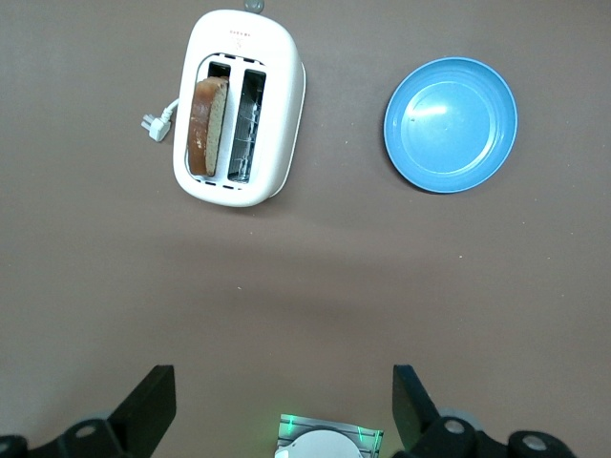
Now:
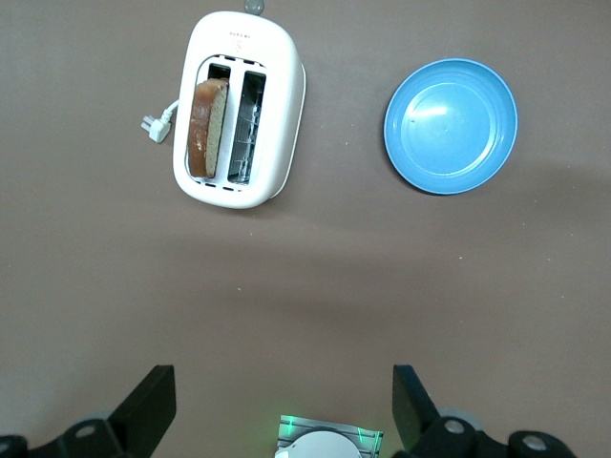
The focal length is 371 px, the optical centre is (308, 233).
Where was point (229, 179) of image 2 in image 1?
[229, 178]
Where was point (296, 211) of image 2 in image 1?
[296, 210]
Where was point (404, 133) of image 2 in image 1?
[404, 131]
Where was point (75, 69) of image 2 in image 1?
[75, 67]
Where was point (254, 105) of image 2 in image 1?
[254, 104]
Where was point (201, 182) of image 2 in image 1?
[201, 181]
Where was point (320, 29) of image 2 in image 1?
[320, 27]
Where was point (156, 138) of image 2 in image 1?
[156, 137]
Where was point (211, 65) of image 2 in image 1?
[211, 63]
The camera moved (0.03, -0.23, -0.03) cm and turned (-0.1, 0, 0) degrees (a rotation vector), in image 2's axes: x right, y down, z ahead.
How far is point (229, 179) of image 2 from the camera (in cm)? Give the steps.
Match in image 1: (229, 178)
Lens distortion: small
With the camera's turn undone = (229, 178) rotated by (0.1, 0, 0) degrees = (229, 177)
Shift in y = 177 − 179 = -2 px, too small to triangulate
Estimated depth ≈ 45.0 cm
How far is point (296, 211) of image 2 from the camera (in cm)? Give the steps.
Match in image 1: (296, 210)
Lens distortion: small
With the camera's turn undone = (296, 210) rotated by (0.1, 0, 0) degrees = (296, 209)
Shift in y = 209 − 211 = -2 px, too small to triangulate
Estimated depth ≈ 61.0 cm
